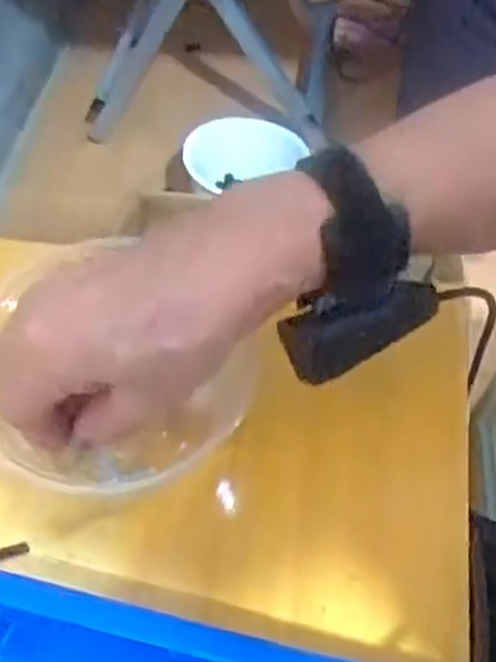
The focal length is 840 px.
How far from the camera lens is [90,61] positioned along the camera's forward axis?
60.96 inches

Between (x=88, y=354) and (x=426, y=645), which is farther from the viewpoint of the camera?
(x=426, y=645)

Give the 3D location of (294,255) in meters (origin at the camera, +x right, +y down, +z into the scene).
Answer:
(0.018, -0.031, 0.333)

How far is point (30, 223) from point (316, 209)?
3.093 feet

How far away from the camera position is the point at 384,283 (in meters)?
0.361

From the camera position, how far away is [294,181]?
0.353 meters

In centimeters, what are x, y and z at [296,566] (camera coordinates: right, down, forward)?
(2.2, 10.6, 38.7)

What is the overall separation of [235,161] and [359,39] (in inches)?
16.93

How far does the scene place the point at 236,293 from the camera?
0.333 metres

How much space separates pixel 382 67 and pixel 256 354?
1170 millimetres

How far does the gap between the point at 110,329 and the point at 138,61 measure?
4.330ft

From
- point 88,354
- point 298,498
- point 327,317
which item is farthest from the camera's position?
point 298,498

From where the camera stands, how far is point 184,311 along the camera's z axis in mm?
332

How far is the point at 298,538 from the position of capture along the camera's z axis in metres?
0.395

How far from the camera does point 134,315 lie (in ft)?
1.075

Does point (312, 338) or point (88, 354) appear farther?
point (312, 338)

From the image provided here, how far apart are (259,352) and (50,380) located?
0.374ft

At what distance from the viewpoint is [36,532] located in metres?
0.399

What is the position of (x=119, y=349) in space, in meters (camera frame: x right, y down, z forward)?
(-0.051, 0.007, 0.332)

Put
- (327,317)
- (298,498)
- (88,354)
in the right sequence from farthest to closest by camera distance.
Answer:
(298,498), (327,317), (88,354)

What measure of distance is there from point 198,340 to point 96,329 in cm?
4.0

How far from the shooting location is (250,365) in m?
0.414
